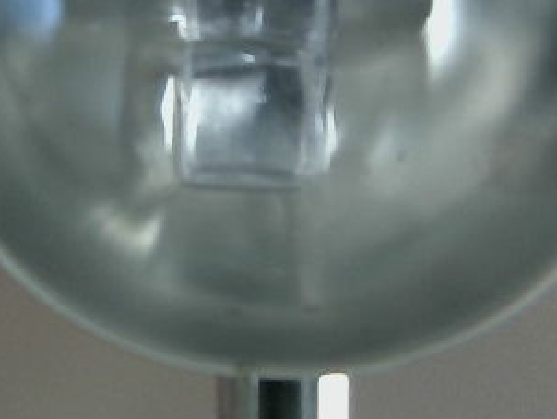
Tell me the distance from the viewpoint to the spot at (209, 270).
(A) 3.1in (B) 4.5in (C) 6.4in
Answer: (B)
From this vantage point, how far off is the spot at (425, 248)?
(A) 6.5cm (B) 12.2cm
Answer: (B)
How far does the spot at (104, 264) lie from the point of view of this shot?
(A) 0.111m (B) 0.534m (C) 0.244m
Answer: (A)
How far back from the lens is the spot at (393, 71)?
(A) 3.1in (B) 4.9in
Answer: (B)
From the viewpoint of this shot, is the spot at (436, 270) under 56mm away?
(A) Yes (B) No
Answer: (B)
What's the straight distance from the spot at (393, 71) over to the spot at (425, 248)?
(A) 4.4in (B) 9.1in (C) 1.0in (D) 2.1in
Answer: (C)
